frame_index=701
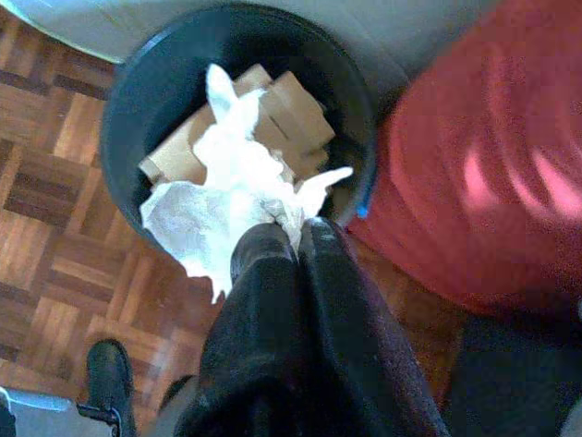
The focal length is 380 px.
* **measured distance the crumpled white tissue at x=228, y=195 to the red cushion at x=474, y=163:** 19 cm
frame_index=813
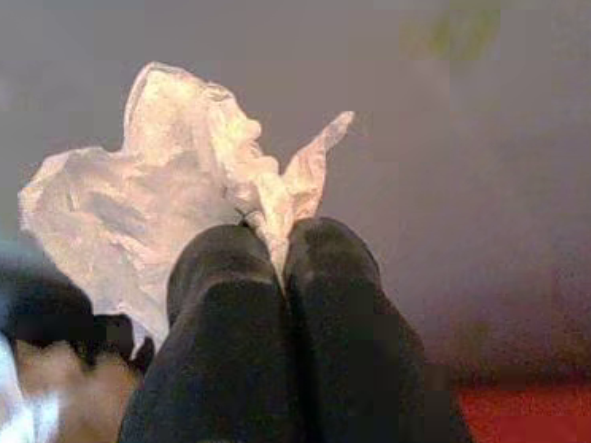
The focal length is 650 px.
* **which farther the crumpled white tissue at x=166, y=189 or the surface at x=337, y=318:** the crumpled white tissue at x=166, y=189
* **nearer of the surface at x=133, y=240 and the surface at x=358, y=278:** the surface at x=358, y=278
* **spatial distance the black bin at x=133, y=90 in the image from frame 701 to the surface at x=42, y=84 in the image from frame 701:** 39 cm
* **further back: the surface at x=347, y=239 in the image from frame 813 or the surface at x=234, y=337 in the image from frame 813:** the surface at x=347, y=239 in the image from frame 813
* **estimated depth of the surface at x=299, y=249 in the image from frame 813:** 9 cm
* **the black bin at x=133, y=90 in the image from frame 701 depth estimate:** 42 cm
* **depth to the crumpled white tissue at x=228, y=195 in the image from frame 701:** 11 cm
